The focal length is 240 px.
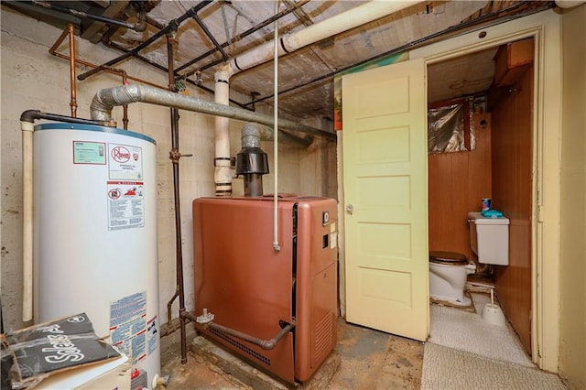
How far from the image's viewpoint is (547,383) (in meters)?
1.40

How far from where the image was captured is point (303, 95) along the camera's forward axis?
2.64 m

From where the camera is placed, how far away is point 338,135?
7.27ft

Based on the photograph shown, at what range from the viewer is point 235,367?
4.93 ft

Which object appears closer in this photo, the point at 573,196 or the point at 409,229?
the point at 573,196

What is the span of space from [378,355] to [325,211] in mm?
1139

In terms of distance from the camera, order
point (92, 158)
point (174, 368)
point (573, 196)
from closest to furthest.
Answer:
point (92, 158) < point (573, 196) < point (174, 368)

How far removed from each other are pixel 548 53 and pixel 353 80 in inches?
46.2

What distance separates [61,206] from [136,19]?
46.1 inches

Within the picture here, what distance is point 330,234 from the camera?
58.5 inches

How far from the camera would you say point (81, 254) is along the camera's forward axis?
3.33ft

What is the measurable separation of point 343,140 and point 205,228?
1.32 meters

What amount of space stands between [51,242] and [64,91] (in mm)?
958

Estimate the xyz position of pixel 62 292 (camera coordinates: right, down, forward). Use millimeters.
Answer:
(-961, 407, 1007)

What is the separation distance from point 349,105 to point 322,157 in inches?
55.8

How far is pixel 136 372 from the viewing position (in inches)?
45.2

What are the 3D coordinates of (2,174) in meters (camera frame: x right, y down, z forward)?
(-1.45, -0.10, 1.20)

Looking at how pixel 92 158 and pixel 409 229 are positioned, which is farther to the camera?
pixel 409 229

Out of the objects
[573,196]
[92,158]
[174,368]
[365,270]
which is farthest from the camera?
[365,270]

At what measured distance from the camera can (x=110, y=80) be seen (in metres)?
1.60

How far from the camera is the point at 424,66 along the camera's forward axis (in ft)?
5.82

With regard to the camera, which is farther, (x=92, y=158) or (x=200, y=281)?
(x=200, y=281)

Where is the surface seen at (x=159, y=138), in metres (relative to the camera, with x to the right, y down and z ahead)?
(-1.02, -0.43, 1.85)
